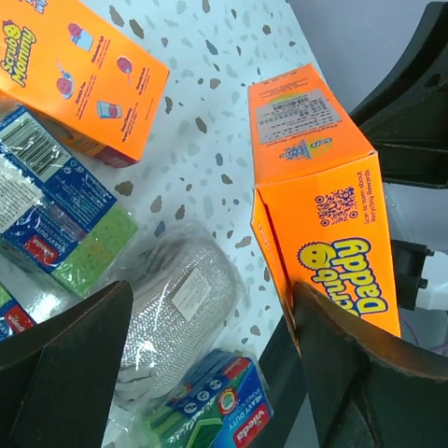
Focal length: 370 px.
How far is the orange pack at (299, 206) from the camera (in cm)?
12.4
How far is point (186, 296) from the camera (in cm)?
32.5
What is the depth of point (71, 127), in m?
0.284
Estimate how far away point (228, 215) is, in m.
0.449
